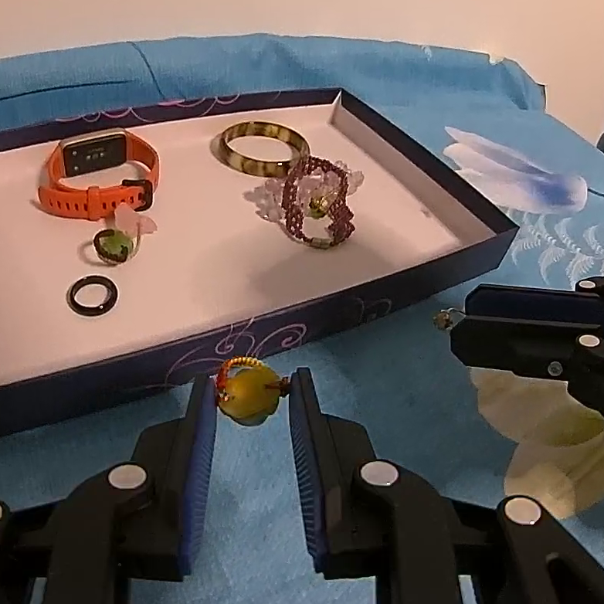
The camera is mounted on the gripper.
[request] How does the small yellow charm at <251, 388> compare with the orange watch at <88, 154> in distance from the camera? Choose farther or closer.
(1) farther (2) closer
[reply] 2
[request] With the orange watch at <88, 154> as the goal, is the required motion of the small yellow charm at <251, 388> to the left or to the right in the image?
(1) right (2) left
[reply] 2
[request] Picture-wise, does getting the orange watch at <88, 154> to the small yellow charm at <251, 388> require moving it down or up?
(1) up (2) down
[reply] 2
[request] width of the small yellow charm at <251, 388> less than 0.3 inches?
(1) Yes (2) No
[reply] 2
